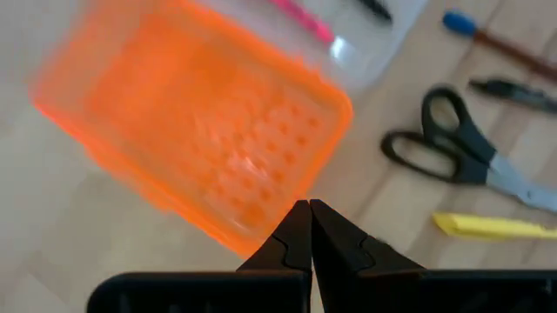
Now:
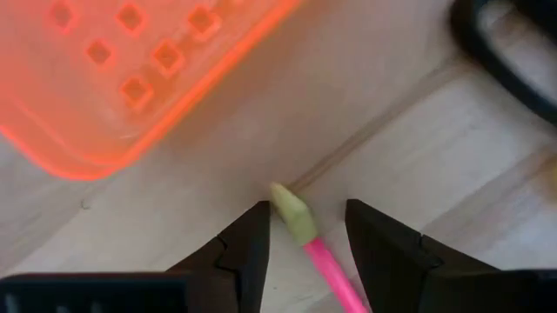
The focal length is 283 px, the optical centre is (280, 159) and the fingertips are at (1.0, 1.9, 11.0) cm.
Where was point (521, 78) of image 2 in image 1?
[419, 167]
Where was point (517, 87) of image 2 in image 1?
[421, 171]
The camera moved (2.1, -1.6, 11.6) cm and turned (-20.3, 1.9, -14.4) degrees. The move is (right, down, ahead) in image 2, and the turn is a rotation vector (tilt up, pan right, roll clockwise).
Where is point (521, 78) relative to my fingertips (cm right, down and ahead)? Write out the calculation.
Same point in image 1: (419, 167)
Lens distortion: small
Without the rotation = (419, 167) rotated by (20.3, -1.9, 14.4) degrees = (418, 100)
Disparity in x = 418 − 521 = -103 px
Pixels from centre = 418 − 280 = 138 px
Depth = (focal length × move right − pixels from centre × move ahead) ÷ disparity = (283 × 2.1 − 138 × 11.6) ÷ (-103) = (594.3 − 1600.8) ÷ (-103) = -1006.5 ÷ (-103) = 9.8 cm
Right of the camera = (x − centre x) × depth ÷ focal length = (521 − 280) × 9.8 ÷ 283 = 8.3 cm
Down from the camera = (y − centre y) × depth ÷ focal length = (78 − 159) × 9.8 ÷ 283 = -2.8 cm
From the fingertips = (right, down, depth) − fingertips = (8.3, -2.8, 9.8) − (1.0, 1.9, 11.0) = (7.3, -4.7, -1.2) cm
Between the fingers? no
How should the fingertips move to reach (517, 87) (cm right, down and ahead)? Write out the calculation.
Same point in image 1: (421, 171)
Lens distortion: small
Without the rotation = (421, 171) rotated by (20.3, -1.9, 14.4) degrees = (418, 105)
Disparity in x = 418 − 517 = -99 px
Pixels from centre = 418 − 280 = 138 px
Depth = (focal length × move right − pixels from centre × move ahead) ÷ disparity = (283 × 2.1 − 138 × 11.6) ÷ (-99) = (594.3 − 1600.8) ÷ (-99) = -1006.5 ÷ (-99) = 10.2 cm
Right of the camera ≈ 8.7 cm
Down from the camera ≈ -2.6 cm
From the fingertips = (right, down, depth) − fingertips = (8.7, -2.6, 10.2) − (1.0, 1.9, 11.0) = (7.7, -4.5, -0.8) cm
Between the fingers? no
